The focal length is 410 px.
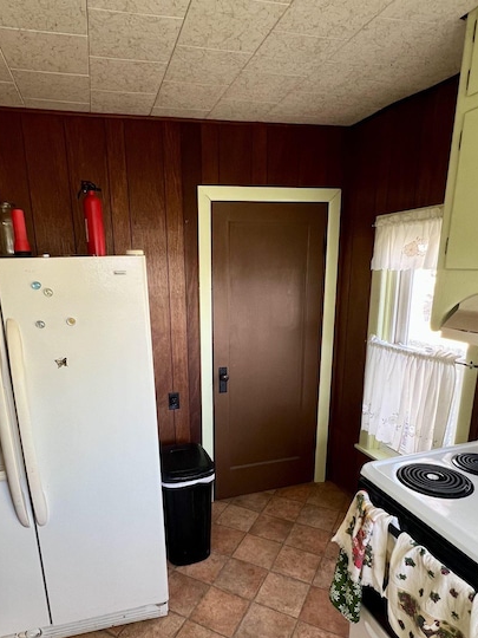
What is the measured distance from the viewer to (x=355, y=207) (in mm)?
2902

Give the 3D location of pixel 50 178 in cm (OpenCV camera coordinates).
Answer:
(-110, -79, 241)

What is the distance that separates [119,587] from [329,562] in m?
1.25

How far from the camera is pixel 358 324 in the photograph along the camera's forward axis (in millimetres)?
2877

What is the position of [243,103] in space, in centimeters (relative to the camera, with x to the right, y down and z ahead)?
(1, -115, 243)

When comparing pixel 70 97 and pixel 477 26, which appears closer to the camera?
pixel 477 26

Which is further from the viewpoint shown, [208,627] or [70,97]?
[70,97]

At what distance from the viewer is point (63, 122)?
7.94 ft

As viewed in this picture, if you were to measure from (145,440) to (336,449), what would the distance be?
184 centimetres

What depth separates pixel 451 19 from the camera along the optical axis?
170 cm

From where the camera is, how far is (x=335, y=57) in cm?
195

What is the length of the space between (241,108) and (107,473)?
2.10m

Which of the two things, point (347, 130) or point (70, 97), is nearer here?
point (70, 97)

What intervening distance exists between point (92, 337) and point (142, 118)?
150cm

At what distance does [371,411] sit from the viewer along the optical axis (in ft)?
8.90

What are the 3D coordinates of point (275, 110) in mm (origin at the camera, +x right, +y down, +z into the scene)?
(195, -1171, 2562)

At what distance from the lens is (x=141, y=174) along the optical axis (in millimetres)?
2588

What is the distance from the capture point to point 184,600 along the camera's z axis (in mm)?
2031

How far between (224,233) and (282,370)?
104 centimetres

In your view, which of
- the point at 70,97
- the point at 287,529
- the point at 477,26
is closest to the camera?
the point at 477,26

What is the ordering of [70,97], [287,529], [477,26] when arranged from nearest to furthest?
1. [477,26]
2. [70,97]
3. [287,529]

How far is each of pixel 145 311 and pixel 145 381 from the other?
1.02ft

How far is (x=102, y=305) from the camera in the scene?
1.71m
